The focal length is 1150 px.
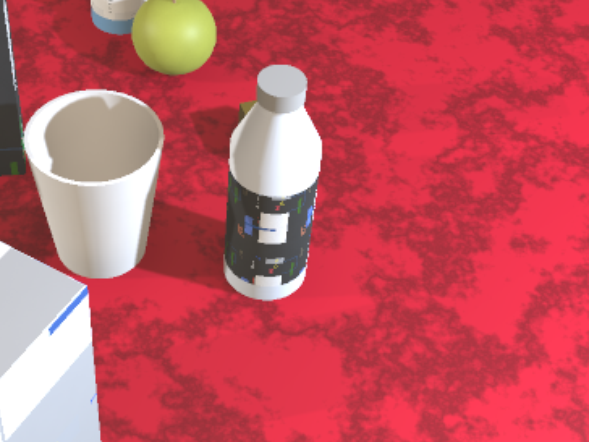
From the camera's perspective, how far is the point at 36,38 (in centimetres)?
96.9

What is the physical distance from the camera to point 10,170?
857mm

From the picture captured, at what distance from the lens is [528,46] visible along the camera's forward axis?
39.92 inches

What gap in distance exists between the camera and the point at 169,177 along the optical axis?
34.37 inches

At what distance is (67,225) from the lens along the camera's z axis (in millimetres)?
756

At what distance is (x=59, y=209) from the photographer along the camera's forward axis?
74.4 cm

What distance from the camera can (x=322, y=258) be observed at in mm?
831
